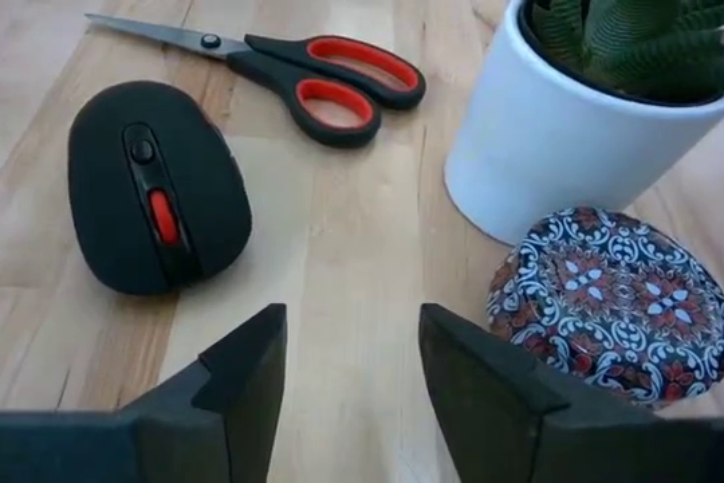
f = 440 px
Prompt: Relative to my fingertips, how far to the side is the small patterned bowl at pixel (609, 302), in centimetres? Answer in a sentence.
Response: The arm's lateral step to align the jaws with the small patterned bowl at pixel (609, 302) is 7.5 centimetres right.

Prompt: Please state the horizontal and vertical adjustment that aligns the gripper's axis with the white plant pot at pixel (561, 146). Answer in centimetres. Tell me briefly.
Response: You'd move 6.9 centimetres right and 3.8 centimetres up.

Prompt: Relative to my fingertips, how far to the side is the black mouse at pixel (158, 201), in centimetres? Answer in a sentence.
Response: The arm's lateral step to align the jaws with the black mouse at pixel (158, 201) is 6.3 centimetres left.

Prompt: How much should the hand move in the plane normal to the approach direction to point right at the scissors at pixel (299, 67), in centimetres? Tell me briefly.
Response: It's 1.8 centimetres left and 6.6 centimetres up.

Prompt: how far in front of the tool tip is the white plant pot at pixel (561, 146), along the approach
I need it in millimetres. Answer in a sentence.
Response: Counting only the direction the gripper points, the white plant pot at pixel (561, 146) is ahead of the jaw tips by 44 millimetres.

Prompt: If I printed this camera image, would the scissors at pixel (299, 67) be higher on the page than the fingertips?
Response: Yes.

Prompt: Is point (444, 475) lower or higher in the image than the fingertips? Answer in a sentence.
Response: In the image, point (444, 475) appears lower than the fingertips.

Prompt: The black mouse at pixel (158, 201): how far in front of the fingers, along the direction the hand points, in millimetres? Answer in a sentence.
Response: The along-axis distance from the fingertips to the black mouse at pixel (158, 201) works out to 47 millimetres.

